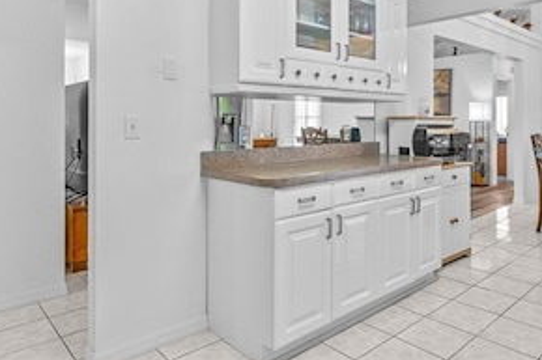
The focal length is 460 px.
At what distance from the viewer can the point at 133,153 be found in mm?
2377

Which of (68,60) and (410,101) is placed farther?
(68,60)

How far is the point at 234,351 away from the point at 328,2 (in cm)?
198

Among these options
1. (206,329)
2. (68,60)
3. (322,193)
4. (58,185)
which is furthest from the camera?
(68,60)

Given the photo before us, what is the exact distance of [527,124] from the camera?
620 centimetres

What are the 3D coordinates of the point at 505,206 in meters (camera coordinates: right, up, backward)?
(3.17, -0.34, -5.93)

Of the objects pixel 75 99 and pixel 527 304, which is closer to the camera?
pixel 527 304

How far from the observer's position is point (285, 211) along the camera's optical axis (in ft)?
7.16

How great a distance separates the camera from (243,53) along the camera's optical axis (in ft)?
7.62

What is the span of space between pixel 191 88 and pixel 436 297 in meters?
1.99

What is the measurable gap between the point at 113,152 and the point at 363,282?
1.46 m

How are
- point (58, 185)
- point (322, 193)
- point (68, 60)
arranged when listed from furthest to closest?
point (68, 60), point (58, 185), point (322, 193)

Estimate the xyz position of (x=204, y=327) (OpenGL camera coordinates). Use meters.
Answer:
(-0.33, -0.79, -2.75)

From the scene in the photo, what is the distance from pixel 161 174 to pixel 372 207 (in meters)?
1.15

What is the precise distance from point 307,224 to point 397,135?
7.32ft

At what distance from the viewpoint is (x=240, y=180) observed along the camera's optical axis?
2.33m

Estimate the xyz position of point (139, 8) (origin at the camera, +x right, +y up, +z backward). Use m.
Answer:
(-0.63, 0.86, -2.30)

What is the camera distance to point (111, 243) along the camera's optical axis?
2.36 metres

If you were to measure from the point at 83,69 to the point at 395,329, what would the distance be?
583 centimetres

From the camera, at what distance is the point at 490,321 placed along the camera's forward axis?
102 inches

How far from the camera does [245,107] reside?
112 inches

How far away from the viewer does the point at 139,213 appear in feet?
7.96
